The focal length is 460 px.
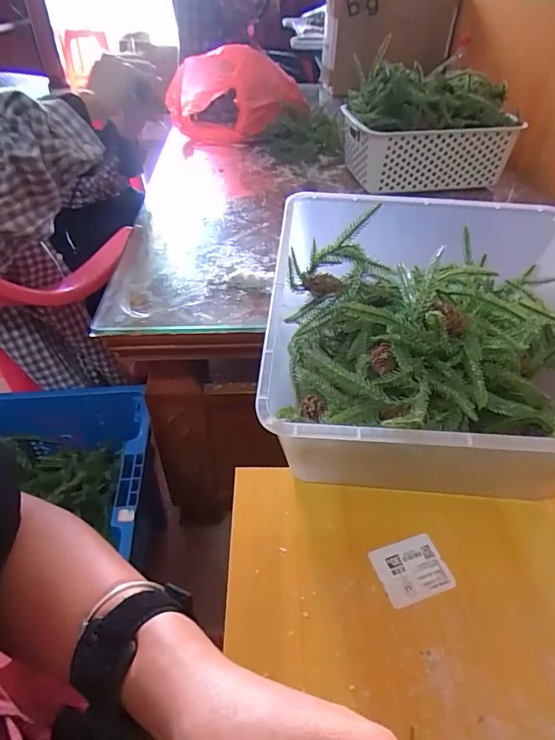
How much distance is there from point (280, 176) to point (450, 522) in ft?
2.65

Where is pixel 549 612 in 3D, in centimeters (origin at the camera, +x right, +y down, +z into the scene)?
(21.2, 18.9, 35.7)

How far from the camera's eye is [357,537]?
405 mm

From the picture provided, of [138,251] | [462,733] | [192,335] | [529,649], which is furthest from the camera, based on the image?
[138,251]

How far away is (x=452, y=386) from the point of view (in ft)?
1.23

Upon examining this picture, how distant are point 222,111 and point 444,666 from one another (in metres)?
1.39

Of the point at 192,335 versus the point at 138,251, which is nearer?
the point at 192,335

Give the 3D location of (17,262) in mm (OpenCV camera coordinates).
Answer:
(-381, -158, 670)

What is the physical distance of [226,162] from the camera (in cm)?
109.9

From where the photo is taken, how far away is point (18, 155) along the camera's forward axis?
0.46m

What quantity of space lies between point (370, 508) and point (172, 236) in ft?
4.22

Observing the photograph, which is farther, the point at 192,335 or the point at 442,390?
the point at 192,335

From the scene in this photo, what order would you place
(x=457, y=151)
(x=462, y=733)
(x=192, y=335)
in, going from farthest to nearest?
(x=457, y=151) → (x=192, y=335) → (x=462, y=733)

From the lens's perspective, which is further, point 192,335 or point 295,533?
point 192,335

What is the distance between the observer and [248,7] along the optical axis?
6.221ft

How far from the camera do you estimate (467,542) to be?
0.40m

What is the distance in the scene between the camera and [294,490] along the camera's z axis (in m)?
0.43

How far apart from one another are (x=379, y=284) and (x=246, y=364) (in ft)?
1.03

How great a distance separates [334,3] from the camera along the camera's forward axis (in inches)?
56.54

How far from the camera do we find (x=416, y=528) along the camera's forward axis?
16.11 inches

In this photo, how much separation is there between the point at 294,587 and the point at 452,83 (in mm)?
938

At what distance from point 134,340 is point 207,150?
78.9cm

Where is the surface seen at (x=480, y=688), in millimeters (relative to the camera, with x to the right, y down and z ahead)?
(142, 223, 320)
